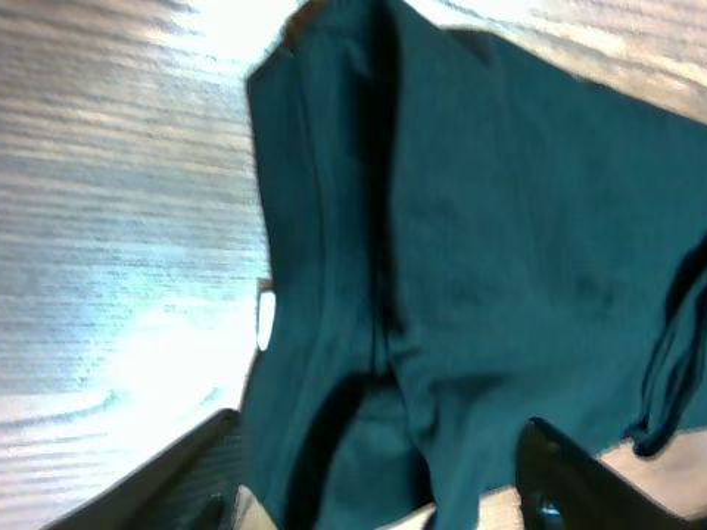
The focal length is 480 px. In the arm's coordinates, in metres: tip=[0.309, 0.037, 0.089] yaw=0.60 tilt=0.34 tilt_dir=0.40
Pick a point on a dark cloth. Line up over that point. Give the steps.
Dark cloth: pixel (564, 258)
Going straight down, the gripper lands at: (296, 231)
Offset right in the image: about 0.116 m
Offset up in the image: about -0.027 m
Image right, in the arm's axes = (cos(yaw), sin(yaw)) = (cos(0.60), sin(0.60)) = (0.825, 0.565)
Image up, in the arm's axes = (-sin(yaw), cos(yaw)) = (-0.565, 0.825)
Move = offset right * image right + offset up * image up = 0.116 * (0.825, 0.565) + (-0.027) * (-0.565, 0.825) = (0.111, 0.043) m
Target = tip + move = (0.309, 0.037) + (0.111, 0.043) = (0.420, 0.080) m
Length of the move = sqrt(0.111^2 + 0.043^2) = 0.119 m
Lined up to begin with (within 0.02 m)? 0.119 >= 0.02, so no
